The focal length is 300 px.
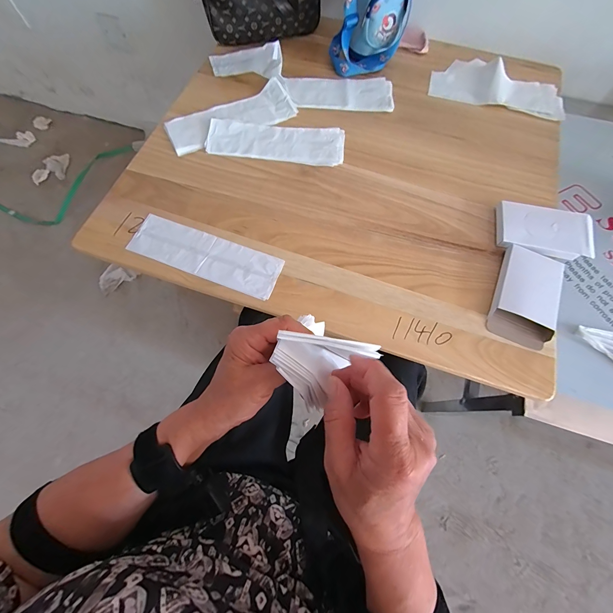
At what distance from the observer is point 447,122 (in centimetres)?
60.2

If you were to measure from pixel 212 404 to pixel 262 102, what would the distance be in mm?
610

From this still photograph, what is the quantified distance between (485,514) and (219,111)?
3.824 feet

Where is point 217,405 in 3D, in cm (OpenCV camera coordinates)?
(-7.4, 8.3, 25.0)

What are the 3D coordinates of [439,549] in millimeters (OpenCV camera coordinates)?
(350, 642, 784)

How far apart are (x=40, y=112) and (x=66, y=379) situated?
43.41 inches

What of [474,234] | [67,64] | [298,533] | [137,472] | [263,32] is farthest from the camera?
[67,64]

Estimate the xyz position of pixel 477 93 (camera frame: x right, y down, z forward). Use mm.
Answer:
(364, -454, 633)

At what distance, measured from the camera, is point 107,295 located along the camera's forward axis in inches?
39.04

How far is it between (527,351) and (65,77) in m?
1.646

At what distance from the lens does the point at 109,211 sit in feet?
1.643

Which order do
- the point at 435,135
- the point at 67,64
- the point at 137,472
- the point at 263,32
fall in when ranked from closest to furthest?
the point at 137,472
the point at 435,135
the point at 263,32
the point at 67,64

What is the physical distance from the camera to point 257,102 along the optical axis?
1.989 ft

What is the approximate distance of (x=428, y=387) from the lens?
0.933 m

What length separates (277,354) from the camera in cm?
21.8

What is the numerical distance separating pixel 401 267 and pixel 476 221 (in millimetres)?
174

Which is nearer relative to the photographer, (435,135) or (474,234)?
(474,234)

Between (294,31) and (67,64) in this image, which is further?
(67,64)

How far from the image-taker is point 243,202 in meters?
0.515

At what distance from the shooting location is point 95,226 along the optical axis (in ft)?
1.612

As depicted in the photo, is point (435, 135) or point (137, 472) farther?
point (435, 135)

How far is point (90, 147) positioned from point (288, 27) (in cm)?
101.3

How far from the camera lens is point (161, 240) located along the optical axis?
1.611 feet
